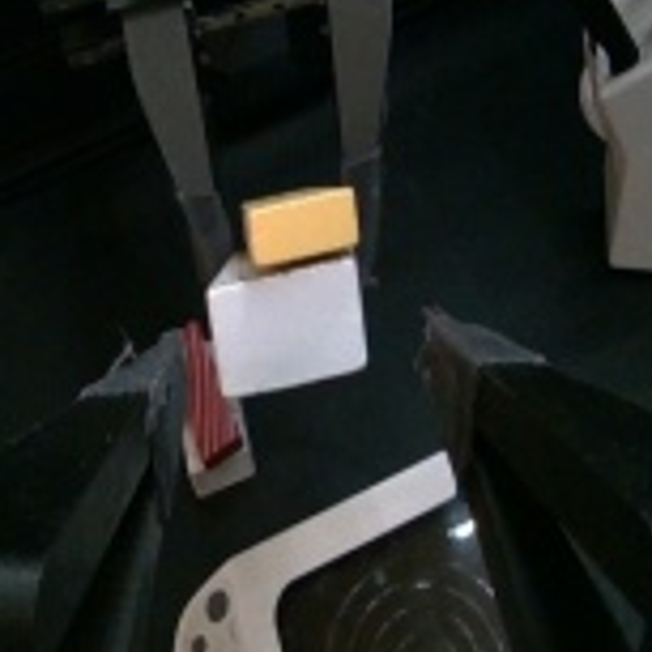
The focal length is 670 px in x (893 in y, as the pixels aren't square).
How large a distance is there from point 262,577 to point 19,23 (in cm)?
62.0

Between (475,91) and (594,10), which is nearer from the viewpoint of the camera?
(594,10)

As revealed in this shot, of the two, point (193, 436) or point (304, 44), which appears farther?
point (304, 44)

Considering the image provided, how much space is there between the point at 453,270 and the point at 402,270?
0.04m

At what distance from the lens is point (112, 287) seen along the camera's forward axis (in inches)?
20.72

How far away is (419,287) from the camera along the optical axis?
47.2cm

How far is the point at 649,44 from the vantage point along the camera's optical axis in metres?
0.36

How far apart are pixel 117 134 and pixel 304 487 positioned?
1.176 feet

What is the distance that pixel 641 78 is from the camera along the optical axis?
0.36 meters

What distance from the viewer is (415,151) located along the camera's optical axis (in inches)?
21.82

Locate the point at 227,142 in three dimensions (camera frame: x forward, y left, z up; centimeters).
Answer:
(60.3, 9.0, 12.6)

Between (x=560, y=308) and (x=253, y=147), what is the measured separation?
0.29 metres

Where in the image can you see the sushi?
(296, 274)

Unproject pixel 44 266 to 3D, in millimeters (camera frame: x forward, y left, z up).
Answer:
(556, 241, 38)

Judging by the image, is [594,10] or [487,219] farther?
[487,219]

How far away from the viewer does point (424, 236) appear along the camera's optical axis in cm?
49.9

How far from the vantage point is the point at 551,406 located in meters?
0.10

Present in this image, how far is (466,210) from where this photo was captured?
19.89 inches
